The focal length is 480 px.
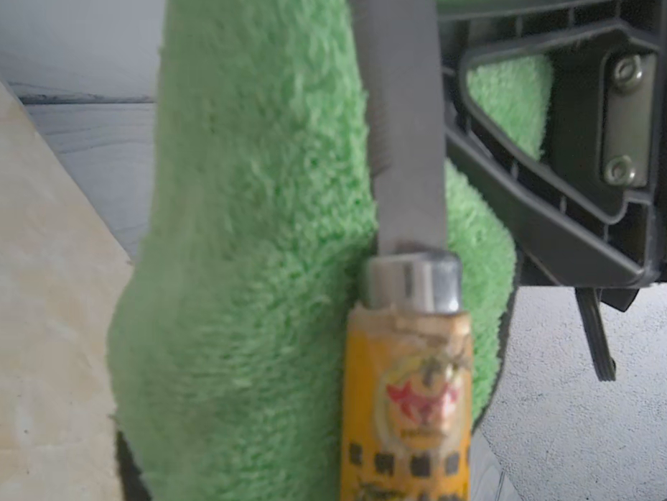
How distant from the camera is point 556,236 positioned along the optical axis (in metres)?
0.10

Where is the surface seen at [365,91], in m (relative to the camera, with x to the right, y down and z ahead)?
(0.005, -0.019, 0.067)

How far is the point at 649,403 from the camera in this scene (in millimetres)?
551

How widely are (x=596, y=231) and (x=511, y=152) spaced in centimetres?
2.9

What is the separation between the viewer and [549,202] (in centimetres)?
10.3

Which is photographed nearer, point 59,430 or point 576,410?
point 59,430

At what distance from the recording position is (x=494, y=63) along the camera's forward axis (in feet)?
0.32

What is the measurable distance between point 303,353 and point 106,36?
54.9 cm

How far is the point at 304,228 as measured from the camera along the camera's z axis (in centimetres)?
6.7

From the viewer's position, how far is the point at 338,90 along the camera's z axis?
0.217 ft

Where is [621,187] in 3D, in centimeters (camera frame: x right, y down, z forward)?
(6.6, -1.3, 10.8)

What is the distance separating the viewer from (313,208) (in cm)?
6.7

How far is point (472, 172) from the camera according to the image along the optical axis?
0.306ft

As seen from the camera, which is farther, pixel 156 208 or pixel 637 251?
pixel 637 251

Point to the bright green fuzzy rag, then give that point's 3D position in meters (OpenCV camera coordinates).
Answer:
(260, 256), at (-0.010, 0.001, 0.069)

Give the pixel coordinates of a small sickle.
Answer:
(402, 479)

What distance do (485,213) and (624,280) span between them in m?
0.04

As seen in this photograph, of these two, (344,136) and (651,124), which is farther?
(651,124)
